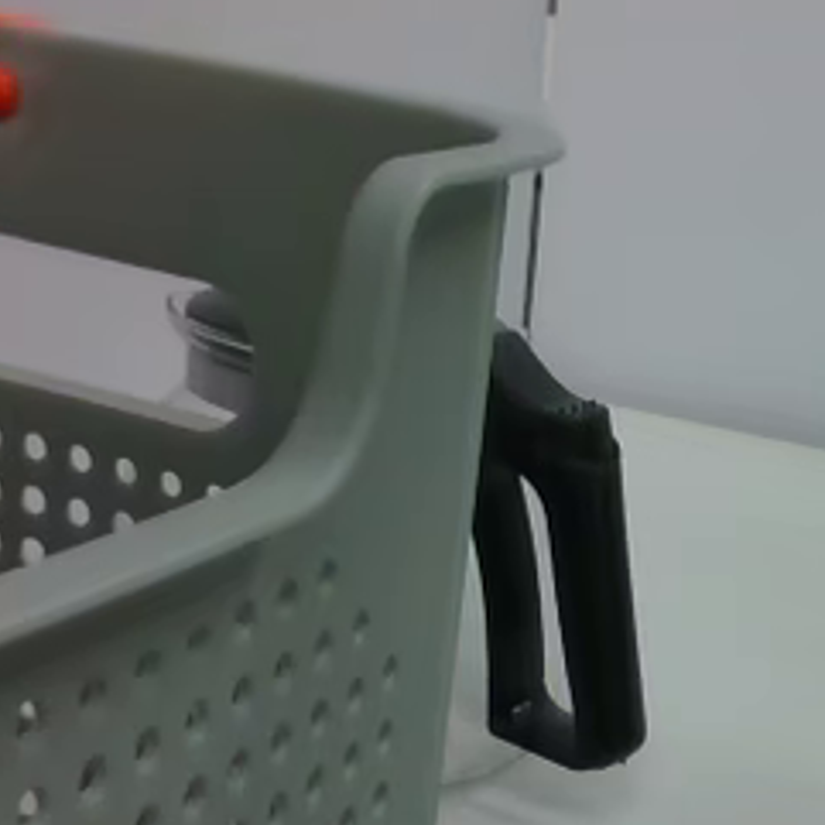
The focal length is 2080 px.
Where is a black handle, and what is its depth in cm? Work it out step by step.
Location: (549, 436)
Opposite edges: (535, 358), (572, 767)
Size in pixels = sqrt((572 - 535)^2 + (767 - 358)^2) = 411 px
Real size: about 10.0 cm
Distance from the camera = focal length * real size / size in pixels = 2080 * 10.0 / 411 = 50.6 cm
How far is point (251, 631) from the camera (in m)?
0.252
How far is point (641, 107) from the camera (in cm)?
88.1
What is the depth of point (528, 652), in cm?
51.9
